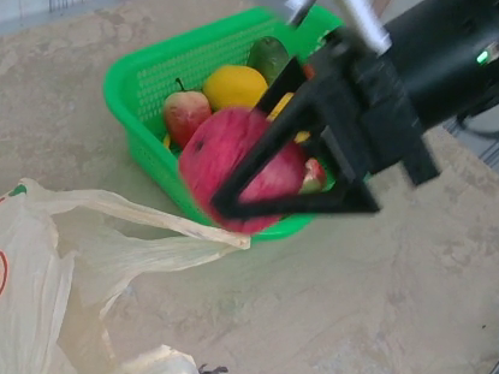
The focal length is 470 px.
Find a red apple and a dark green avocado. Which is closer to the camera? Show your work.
Red apple: pixel (184, 111), depth ≈ 53.7 cm
Dark green avocado: pixel (267, 57), depth ≈ 60.7 cm
Compare the depths: 53.7 < 60.7
Answer: red apple
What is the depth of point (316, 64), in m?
0.220
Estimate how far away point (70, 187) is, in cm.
52.0
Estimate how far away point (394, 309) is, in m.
0.526
